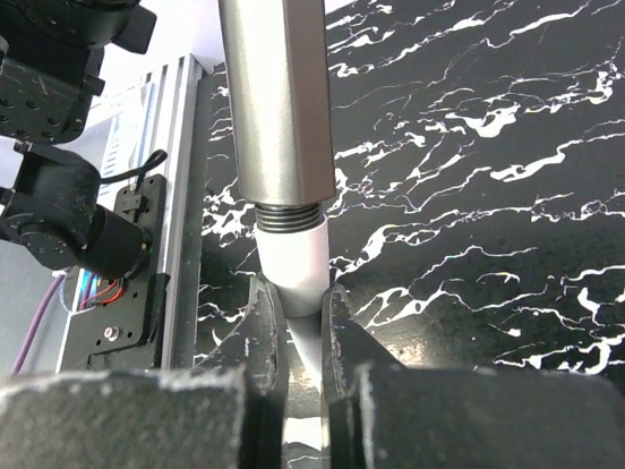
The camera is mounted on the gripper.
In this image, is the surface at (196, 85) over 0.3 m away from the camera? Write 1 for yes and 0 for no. 1
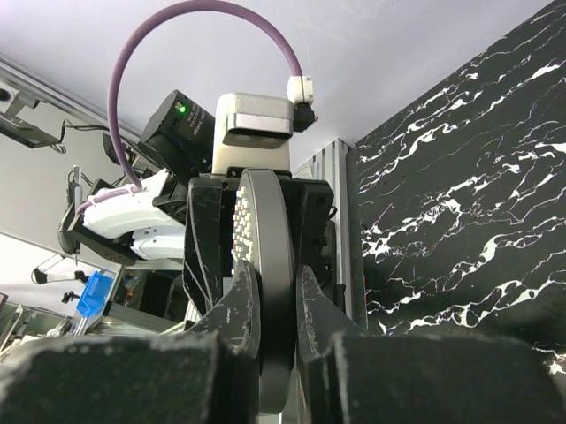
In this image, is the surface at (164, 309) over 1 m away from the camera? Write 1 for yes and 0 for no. 1
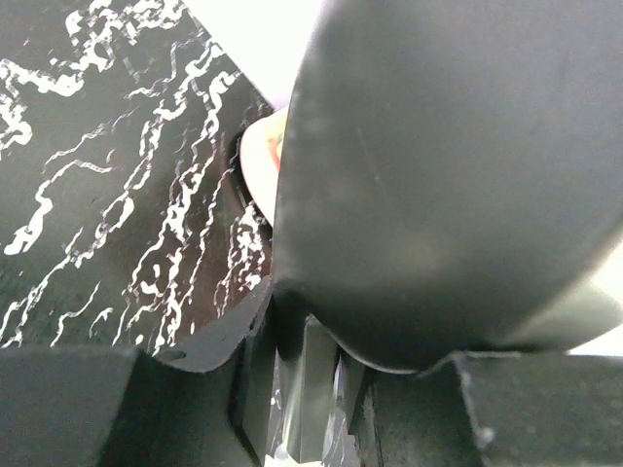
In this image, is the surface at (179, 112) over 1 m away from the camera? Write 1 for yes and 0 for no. 0
